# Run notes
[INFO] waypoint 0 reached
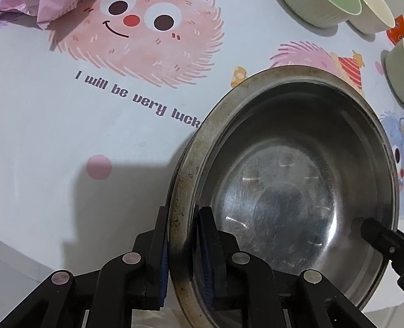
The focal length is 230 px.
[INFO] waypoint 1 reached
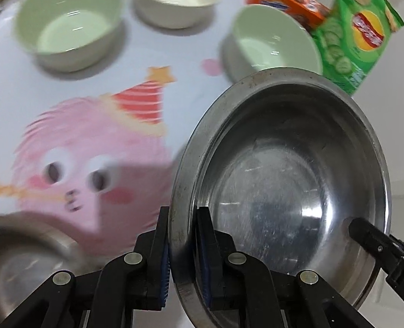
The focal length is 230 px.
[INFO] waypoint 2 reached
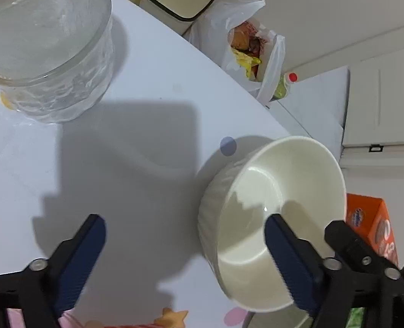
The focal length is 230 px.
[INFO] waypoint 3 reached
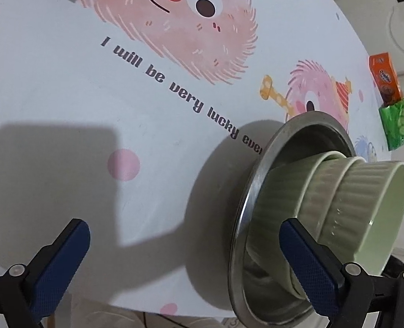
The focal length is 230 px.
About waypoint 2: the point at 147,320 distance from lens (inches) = 6
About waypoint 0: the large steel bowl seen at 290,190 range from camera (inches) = 7
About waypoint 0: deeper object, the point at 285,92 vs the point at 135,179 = point at 135,179
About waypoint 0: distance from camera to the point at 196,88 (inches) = 8
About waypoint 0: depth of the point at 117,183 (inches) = 7
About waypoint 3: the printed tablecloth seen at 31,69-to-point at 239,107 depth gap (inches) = 3
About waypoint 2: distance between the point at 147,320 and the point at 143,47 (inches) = 8
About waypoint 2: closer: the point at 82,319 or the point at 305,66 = point at 82,319
